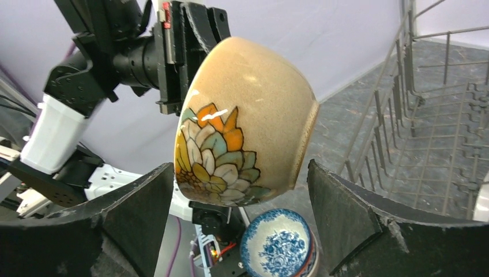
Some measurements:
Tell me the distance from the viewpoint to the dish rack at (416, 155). 490mm
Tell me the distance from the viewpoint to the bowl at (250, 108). 120mm
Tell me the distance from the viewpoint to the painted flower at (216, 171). 125mm
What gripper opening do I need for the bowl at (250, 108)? 68mm
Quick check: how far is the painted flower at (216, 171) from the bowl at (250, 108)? 36mm
